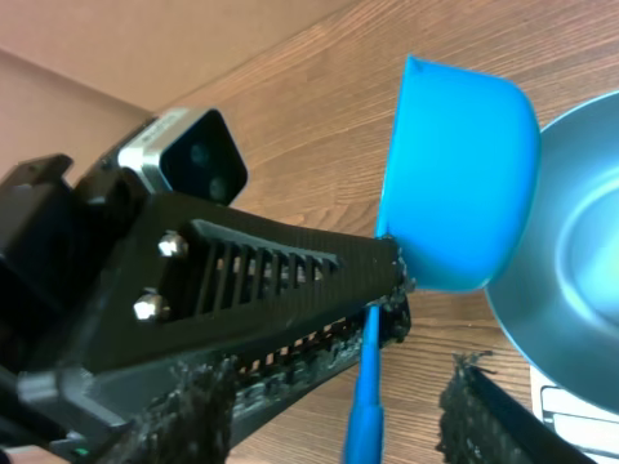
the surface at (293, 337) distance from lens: 10.6 cm
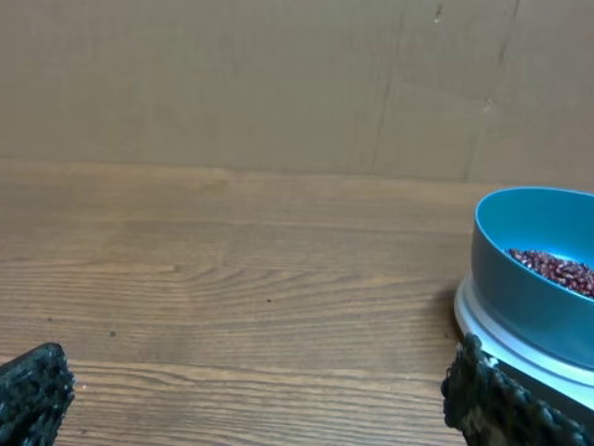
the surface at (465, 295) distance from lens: 34.6 cm
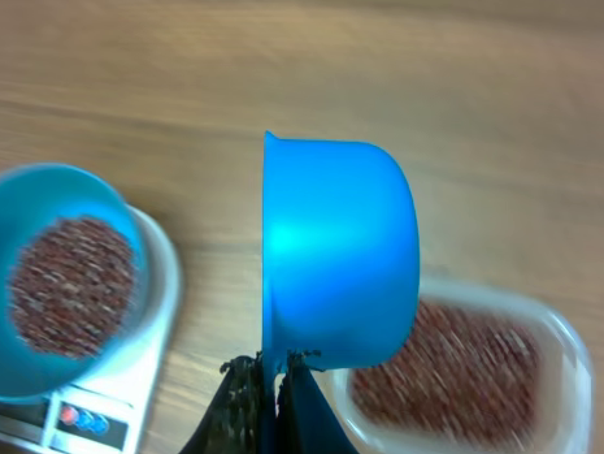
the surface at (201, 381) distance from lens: 36.2 cm
